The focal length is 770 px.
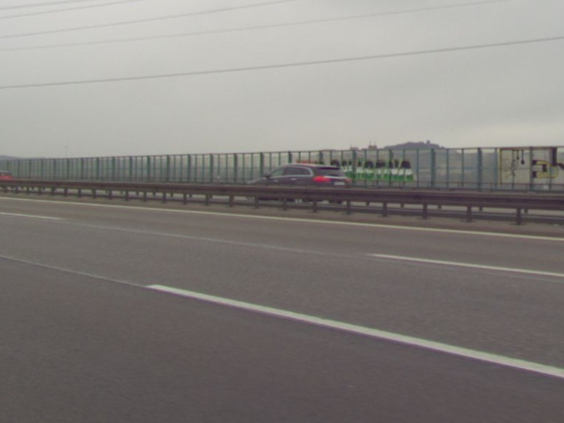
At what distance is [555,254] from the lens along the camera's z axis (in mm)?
11997

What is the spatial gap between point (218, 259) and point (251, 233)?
4901 millimetres

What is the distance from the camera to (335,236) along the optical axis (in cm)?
1647

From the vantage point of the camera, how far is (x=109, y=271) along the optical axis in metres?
11.8

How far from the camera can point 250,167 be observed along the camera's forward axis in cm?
5781

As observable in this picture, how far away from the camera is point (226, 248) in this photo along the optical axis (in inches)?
585

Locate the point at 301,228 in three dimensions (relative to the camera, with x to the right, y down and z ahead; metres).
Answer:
(0.51, 0.38, 19.01)

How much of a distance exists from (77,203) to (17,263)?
2058 centimetres

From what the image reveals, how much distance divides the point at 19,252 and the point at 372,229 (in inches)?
288

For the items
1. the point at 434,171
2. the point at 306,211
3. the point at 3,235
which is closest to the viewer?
the point at 3,235

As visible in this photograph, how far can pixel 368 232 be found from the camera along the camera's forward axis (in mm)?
17164

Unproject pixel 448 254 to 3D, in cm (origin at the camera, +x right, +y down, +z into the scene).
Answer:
(276, 71, 1251)

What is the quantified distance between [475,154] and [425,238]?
2713 cm

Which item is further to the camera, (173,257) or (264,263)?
(173,257)

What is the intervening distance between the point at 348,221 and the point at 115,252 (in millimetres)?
6822

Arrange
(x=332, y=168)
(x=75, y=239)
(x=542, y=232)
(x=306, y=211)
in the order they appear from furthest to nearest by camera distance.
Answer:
(x=332, y=168) > (x=306, y=211) > (x=75, y=239) > (x=542, y=232)

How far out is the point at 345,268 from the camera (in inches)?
442

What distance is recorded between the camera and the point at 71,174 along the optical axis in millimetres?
82602

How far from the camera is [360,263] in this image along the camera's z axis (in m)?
11.8

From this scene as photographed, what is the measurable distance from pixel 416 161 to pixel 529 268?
3448cm

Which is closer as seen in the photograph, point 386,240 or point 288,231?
point 386,240

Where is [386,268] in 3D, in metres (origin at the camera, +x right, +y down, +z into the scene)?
(1.51, 0.80, 11.00)
